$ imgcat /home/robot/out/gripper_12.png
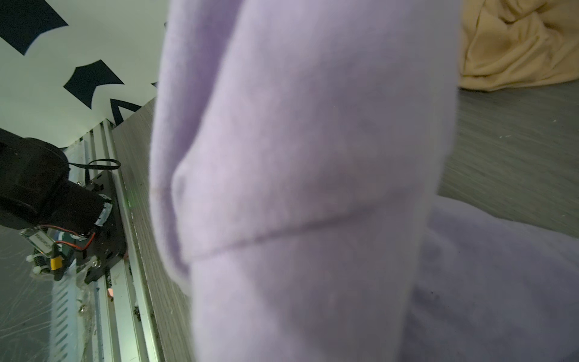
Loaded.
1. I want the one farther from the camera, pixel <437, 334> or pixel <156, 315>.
pixel <156, 315>
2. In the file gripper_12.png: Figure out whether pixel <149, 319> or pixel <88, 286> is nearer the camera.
pixel <149, 319>
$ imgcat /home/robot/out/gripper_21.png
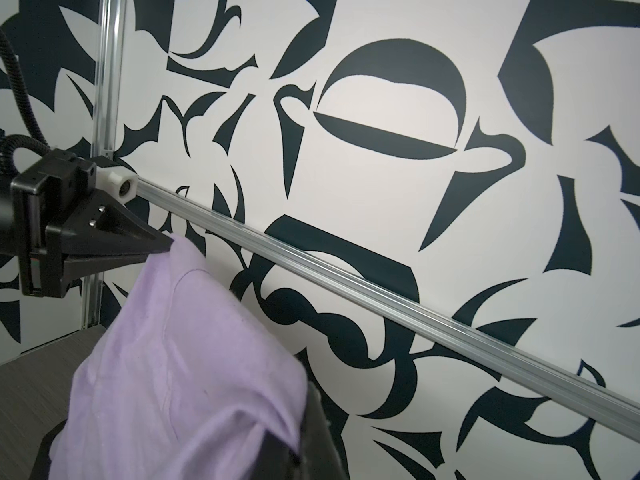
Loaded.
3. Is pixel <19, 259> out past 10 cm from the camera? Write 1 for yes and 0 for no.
1
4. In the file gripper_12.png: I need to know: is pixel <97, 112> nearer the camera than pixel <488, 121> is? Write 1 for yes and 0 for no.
0
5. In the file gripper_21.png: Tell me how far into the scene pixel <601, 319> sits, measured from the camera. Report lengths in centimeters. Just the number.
35.9
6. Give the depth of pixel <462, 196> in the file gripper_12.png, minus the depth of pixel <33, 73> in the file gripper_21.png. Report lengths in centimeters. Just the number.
-28.6
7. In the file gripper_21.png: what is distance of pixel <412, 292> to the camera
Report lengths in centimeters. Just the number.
43.0
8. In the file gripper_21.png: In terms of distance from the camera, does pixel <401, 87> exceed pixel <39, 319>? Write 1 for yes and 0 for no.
0
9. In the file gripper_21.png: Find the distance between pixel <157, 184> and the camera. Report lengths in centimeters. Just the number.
57.9
